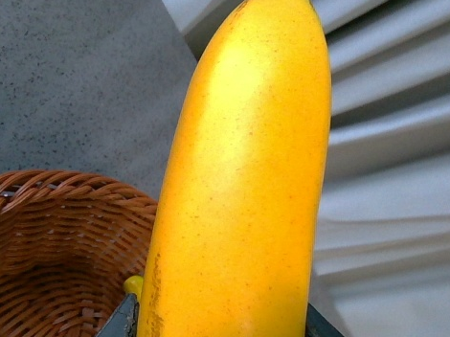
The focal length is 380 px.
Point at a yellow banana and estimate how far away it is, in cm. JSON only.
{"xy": [245, 225], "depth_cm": 7.3}
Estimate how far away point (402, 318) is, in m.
0.523
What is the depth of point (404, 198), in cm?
43.7
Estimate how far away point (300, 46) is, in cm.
8.2
